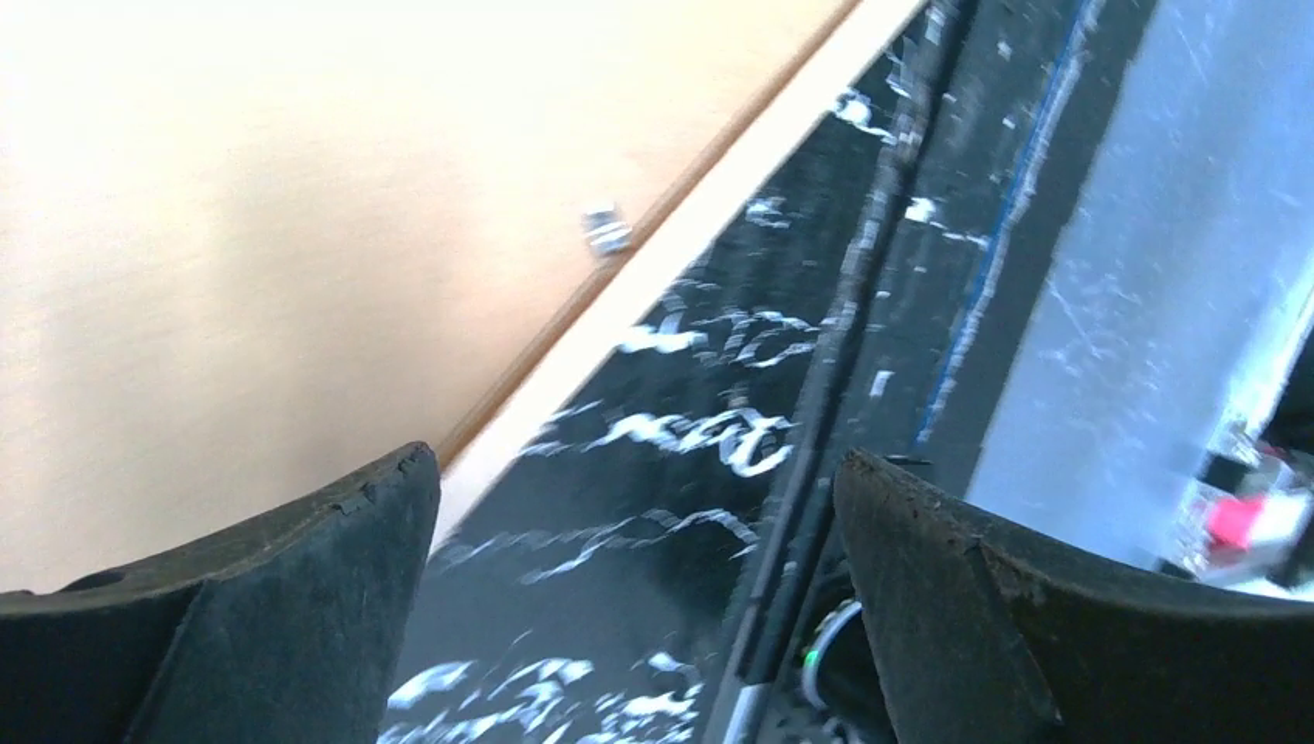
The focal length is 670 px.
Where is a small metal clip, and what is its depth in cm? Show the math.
Pixel: (609, 231)
Endpoints: (599, 204), (615, 251)
Size in the image = √((615 − 599)² + (251 − 204)²) = 50 px
True size ≈ 1.4 cm
Distance = focal length × true size / size in the image = 670 × 1.4 / 50 = 18.8 cm
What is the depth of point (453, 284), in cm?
18.1
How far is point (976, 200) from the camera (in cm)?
30.3
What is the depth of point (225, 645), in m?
0.074
